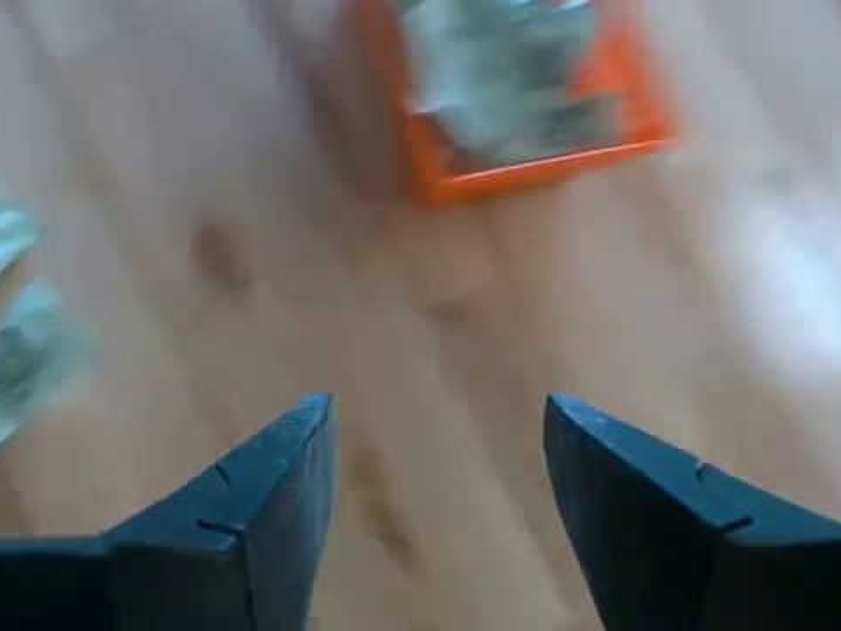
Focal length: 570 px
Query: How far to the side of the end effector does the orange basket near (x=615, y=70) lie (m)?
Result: right by 0.089
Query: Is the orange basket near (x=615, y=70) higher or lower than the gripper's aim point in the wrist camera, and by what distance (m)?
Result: up by 0.070
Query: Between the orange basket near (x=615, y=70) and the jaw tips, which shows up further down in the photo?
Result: The jaw tips.
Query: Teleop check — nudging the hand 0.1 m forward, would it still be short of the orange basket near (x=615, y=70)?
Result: Yes.
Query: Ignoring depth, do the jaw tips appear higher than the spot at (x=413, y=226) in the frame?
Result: No.
